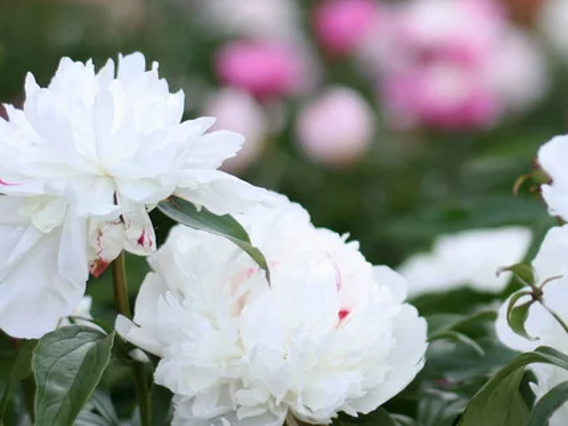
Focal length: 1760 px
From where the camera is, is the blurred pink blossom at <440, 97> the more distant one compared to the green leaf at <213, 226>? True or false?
True
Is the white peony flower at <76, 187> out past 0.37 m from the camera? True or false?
True
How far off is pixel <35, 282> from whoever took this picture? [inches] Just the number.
32.7
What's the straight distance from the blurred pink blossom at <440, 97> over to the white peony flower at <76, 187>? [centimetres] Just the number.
97.8
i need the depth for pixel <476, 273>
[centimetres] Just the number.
116.1
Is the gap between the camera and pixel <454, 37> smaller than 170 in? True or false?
True
